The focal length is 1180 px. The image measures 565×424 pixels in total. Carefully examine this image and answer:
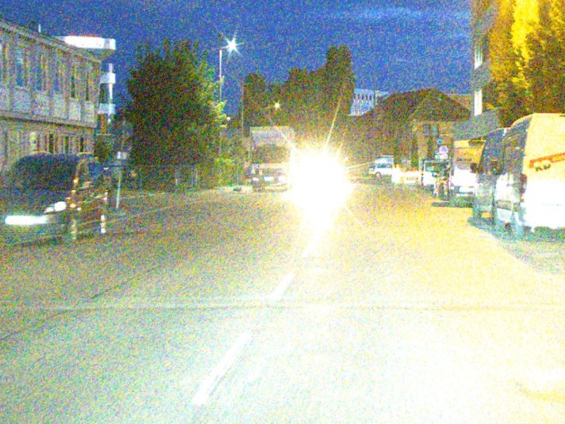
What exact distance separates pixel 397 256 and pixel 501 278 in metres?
3.75

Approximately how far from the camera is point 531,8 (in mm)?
46337

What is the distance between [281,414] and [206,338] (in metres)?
3.33

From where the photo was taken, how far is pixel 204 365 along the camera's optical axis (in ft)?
29.4

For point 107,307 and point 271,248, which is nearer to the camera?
point 107,307

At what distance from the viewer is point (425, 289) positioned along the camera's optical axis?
14.4m

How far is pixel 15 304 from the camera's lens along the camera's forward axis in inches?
531

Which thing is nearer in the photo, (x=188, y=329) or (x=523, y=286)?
(x=188, y=329)

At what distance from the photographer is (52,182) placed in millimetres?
27058

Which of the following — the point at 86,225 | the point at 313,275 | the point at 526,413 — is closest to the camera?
the point at 526,413

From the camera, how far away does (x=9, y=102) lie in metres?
49.6

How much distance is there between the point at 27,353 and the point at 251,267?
8.01 meters

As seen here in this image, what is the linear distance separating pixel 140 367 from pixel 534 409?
10.1 feet

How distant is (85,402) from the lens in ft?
25.7

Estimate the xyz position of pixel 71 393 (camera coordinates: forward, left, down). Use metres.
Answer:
(8.10, 1.40, 1.15)

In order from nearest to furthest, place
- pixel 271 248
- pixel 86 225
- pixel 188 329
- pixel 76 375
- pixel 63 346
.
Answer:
pixel 76 375
pixel 63 346
pixel 188 329
pixel 271 248
pixel 86 225

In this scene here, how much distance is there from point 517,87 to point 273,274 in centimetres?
3276

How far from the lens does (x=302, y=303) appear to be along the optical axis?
42.8 feet

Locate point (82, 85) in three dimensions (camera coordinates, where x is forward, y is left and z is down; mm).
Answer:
(61817, 10280, -6237)

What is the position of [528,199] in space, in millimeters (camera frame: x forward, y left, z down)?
(24325, -5139, -226)

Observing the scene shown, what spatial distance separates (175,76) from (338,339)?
6645cm

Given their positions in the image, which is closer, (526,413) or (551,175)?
(526,413)

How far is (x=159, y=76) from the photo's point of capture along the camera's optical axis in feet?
250
